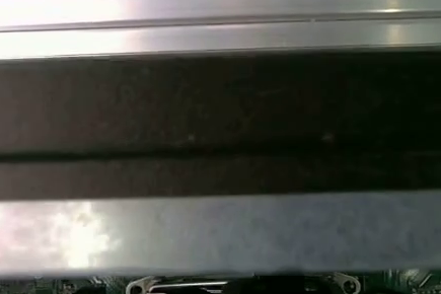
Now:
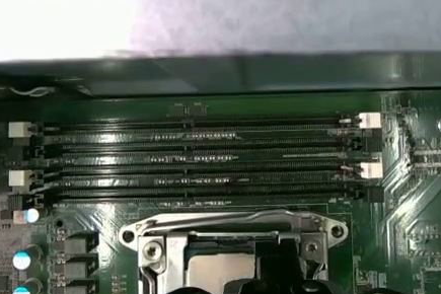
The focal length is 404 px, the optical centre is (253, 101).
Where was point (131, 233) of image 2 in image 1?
[139, 288]
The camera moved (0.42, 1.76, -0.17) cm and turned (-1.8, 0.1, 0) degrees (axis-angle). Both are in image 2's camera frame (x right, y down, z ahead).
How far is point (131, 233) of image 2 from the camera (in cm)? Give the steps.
In image 1: (139, 288)
Lens distortion: small
Without the rotation = (139, 288) rotated by (1.8, -0.1, 0) degrees = (140, 273)
Parallax in y = 273 − 233 = 40 px
Pixels from centre = 273 − 101 = 172 px
Depth = (focal length × move down − pixels from centre × move ahead) ÷ parallax = (404 × 1.76 − 172 × (-0.17)) ÷ 40 = (711.04 − (-29.24)) ÷ 40 = 740.28 ÷ 40 = 18.5 cm
